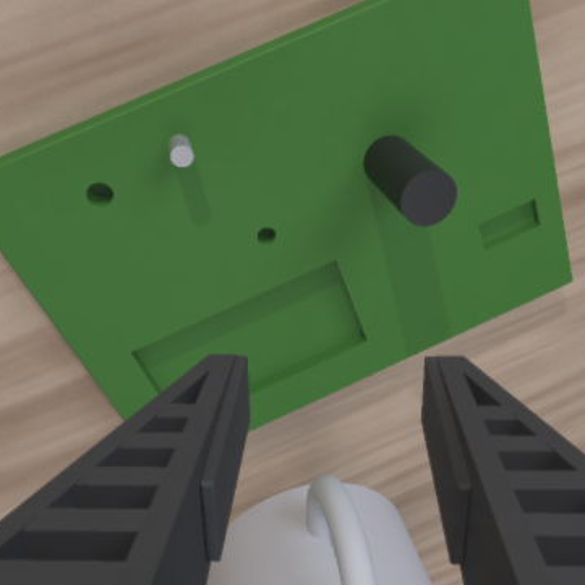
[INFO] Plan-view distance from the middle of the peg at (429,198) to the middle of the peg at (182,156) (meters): 0.06
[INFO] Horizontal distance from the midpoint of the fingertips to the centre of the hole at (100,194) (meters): 0.04
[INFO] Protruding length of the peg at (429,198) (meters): 0.03
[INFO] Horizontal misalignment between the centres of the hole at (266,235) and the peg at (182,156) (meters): 0.04
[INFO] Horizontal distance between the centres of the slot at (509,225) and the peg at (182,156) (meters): 0.11
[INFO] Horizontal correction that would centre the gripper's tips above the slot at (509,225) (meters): 0.09
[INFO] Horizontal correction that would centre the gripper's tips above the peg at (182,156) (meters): 0.02
